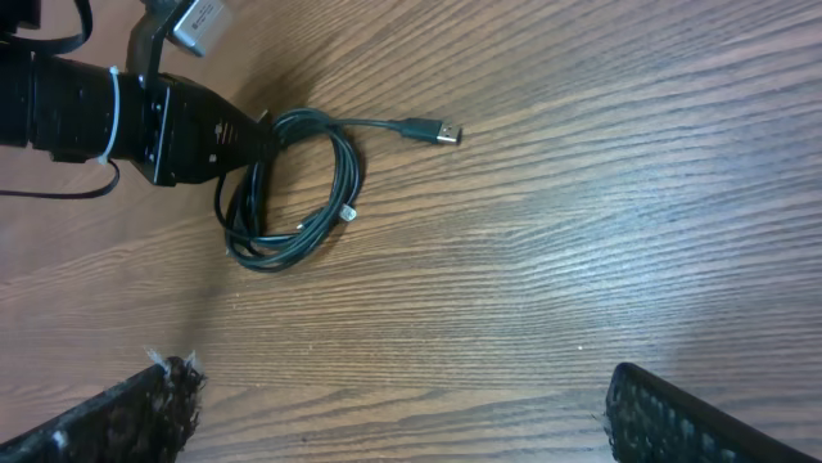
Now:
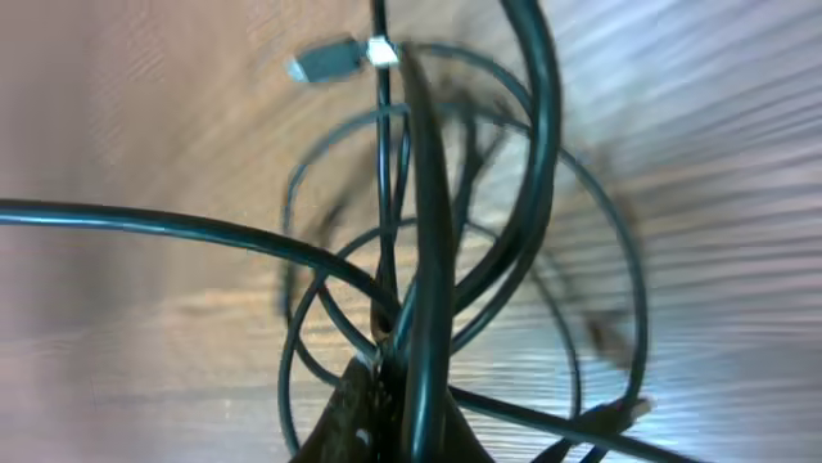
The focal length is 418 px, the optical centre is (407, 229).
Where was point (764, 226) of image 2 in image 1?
[637, 126]
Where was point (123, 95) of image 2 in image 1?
[236, 58]
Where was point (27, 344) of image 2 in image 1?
[88, 256]
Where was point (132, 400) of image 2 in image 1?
[158, 300]
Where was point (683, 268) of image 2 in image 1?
[587, 157]
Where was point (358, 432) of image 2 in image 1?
on the gripper
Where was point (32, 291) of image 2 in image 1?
[111, 209]
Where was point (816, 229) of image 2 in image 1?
[667, 126]
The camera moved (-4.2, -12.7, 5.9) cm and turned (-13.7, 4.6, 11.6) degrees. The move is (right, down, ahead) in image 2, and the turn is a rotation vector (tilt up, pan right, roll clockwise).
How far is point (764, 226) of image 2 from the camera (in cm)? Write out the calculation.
In image 1: (637, 126)
Lens distortion: small
Corrected for the turn = (637, 126) rotated by (13.7, -4.6, -11.6) degrees = (580, -27)
Shift in y = -27 − 226 = -253 px
Pixels from centre = -27 − 229 = -256 px
Depth = (focal length × move down − pixels from centre × move ahead) ÷ shift = (418 × (-12.7) − (-256) × 5.9) ÷ (-253) = (-5308.6 − (-1510.4)) ÷ (-253) = -3798.2 ÷ (-253) = 15.0 cm
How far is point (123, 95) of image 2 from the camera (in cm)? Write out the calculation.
In image 1: (236, 58)
Lens distortion: small
Corrected for the turn = (236, 58) rotated by (13.7, -4.6, -11.6) degrees = (121, -33)
Shift in y = -33 − 95 = -128 px
Pixels from centre = -33 − 229 = -262 px
Depth = (focal length × move down − pixels from centre × move ahead) ÷ shift = (418 × (-12.7) − (-262) × 5.9) ÷ (-128) = (-5308.6 − (-1545.8)) ÷ (-128) = -3762.8 ÷ (-128) = 29.4 cm
